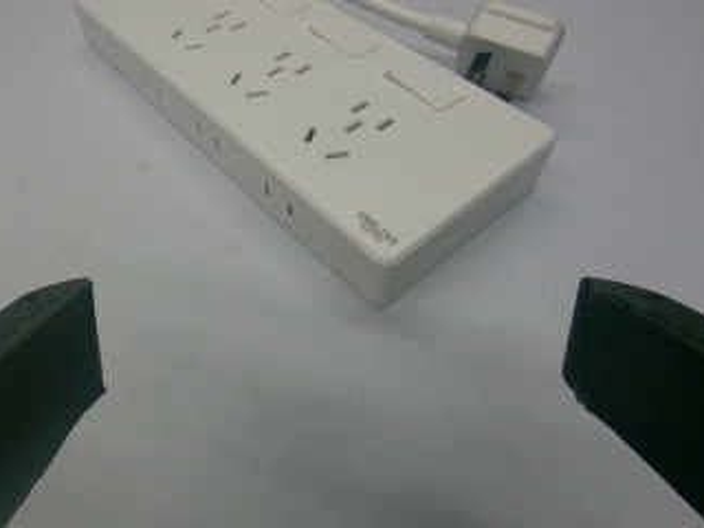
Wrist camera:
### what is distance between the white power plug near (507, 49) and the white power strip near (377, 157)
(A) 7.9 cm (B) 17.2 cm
A

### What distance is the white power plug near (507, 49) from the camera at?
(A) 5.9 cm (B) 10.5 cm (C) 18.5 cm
C

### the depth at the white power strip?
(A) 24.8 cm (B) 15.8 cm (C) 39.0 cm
B

